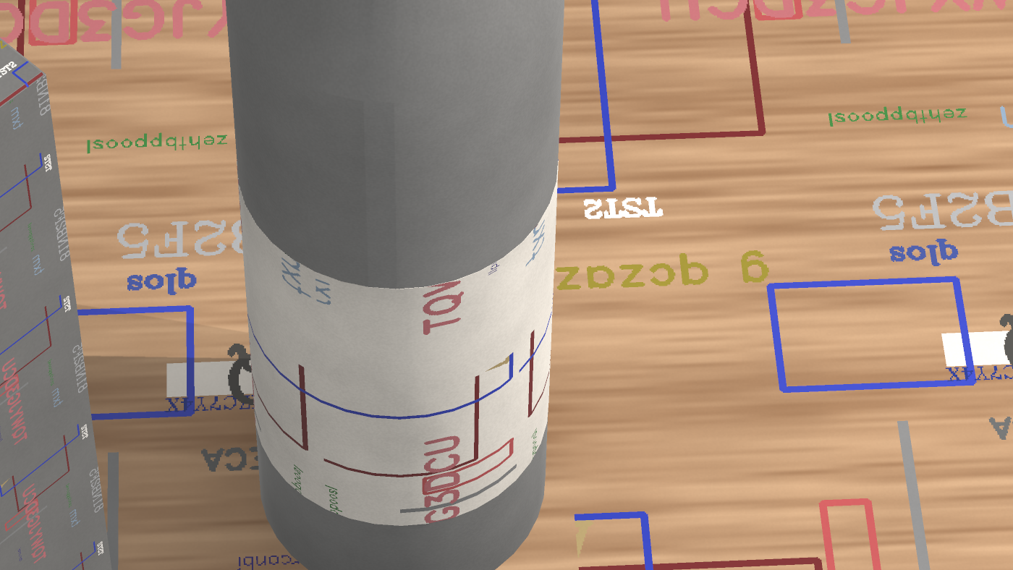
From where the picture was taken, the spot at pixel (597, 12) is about 1247 mm away.
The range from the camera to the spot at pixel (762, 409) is 1149 mm.
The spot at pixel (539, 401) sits 1071 mm from the camera.
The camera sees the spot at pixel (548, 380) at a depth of 1079 mm.
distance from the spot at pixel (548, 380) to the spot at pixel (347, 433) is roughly 71 mm
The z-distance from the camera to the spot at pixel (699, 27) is 1244 mm.
